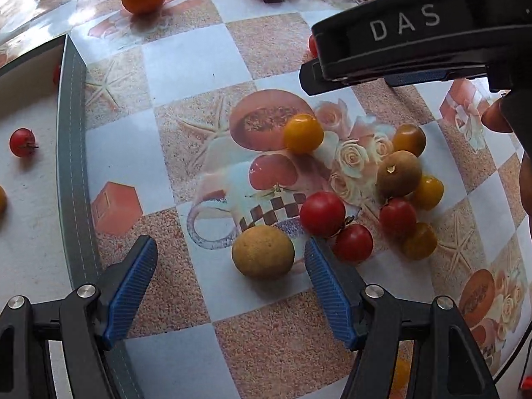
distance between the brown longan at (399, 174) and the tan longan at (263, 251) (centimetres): 8.5
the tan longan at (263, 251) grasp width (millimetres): 28
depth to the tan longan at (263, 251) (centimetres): 10.6
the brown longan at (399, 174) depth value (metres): 0.119
